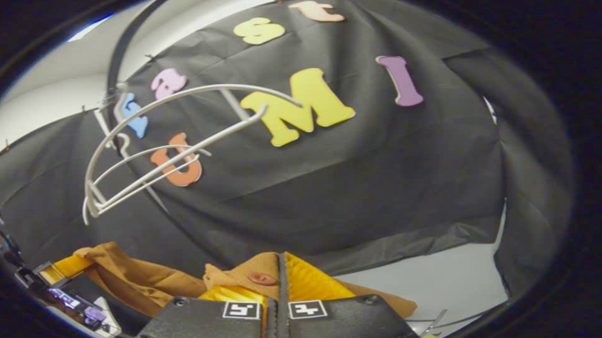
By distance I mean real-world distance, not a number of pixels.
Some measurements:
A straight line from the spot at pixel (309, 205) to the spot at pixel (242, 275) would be 0.827 m long.
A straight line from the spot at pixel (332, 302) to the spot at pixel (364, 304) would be 0.016 m long.
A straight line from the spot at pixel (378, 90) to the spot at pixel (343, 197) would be 0.579 m long.
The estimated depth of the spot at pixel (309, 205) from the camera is 0.904 m.
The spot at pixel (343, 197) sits 0.883 m from the camera.
